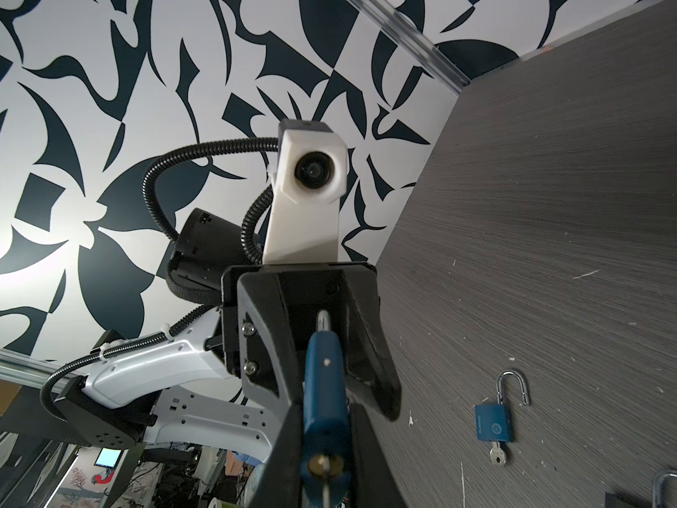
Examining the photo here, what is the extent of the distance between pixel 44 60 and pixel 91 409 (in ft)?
1.998

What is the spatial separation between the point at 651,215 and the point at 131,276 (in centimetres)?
85.4

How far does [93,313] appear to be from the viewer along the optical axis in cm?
62.1

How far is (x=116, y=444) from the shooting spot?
36.2 cm

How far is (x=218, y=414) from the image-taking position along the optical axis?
0.412 metres

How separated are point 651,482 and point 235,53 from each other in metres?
0.821

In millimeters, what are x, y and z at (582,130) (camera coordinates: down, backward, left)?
(-153, -393, -321)

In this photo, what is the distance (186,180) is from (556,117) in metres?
0.689

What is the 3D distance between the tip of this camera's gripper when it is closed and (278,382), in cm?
2.6

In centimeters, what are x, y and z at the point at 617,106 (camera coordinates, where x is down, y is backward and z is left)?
(-16.9, -36.7, -34.0)

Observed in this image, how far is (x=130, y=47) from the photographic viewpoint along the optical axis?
1.800 ft

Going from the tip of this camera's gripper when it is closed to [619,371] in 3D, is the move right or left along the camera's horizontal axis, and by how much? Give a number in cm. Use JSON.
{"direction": "right", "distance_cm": 25.7}

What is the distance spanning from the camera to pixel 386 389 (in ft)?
0.360

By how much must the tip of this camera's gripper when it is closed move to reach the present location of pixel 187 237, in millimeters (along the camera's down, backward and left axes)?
(-63, -119, 111)

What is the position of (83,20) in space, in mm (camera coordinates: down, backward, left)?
(-413, -520, 480)

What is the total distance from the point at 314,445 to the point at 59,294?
0.800 m

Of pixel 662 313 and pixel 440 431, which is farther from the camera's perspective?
pixel 440 431

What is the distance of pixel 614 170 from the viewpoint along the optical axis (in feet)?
1.114

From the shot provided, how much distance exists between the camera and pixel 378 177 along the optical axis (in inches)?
29.90

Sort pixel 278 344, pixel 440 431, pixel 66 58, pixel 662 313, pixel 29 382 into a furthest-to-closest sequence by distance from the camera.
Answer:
pixel 29 382, pixel 66 58, pixel 440 431, pixel 662 313, pixel 278 344

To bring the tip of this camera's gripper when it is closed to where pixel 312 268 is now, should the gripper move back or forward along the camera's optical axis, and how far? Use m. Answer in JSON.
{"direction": "forward", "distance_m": 0.072}

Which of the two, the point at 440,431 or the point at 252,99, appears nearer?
the point at 440,431

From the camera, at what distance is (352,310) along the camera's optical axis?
14.6 cm

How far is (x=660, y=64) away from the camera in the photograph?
1.137 ft

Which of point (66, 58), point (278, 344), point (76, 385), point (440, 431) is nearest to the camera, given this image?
point (278, 344)

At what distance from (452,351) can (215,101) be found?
0.651 meters

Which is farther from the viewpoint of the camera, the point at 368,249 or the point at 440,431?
the point at 368,249
